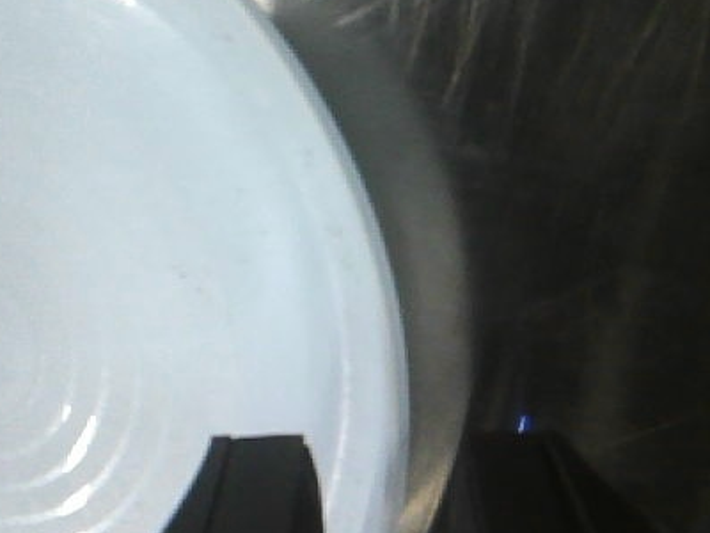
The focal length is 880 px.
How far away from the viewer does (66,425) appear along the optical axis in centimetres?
17.1

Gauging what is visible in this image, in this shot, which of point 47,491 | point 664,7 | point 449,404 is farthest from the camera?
point 47,491

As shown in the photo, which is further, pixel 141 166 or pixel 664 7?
pixel 141 166

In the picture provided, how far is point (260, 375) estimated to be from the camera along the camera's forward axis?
15.6cm

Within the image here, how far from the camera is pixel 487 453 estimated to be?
0.332 feet

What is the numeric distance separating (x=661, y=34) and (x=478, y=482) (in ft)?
0.245

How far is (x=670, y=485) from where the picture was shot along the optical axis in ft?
0.458

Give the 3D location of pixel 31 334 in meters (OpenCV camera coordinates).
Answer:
(-0.062, 0.013, 0.171)

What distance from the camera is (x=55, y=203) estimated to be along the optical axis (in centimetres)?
16.5

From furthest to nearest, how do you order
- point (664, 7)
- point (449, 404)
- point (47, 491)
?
point (47, 491), point (449, 404), point (664, 7)

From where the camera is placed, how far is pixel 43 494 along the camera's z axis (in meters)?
0.175

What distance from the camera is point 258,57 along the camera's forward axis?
5.75 inches

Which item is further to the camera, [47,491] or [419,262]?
[47,491]

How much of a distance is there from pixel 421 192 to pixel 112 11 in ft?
0.204

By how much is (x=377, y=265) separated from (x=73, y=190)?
59 millimetres

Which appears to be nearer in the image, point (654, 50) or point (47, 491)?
point (654, 50)

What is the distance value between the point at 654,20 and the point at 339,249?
6.0cm

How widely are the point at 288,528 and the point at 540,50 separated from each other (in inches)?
3.34

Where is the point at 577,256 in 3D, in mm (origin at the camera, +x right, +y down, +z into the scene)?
(35, -2, 139)

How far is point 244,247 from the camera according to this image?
153 mm

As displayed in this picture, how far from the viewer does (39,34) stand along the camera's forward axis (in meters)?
0.159

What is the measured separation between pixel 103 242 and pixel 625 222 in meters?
0.092

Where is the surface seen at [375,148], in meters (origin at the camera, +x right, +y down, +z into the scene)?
(0.003, -0.020, 0.148)
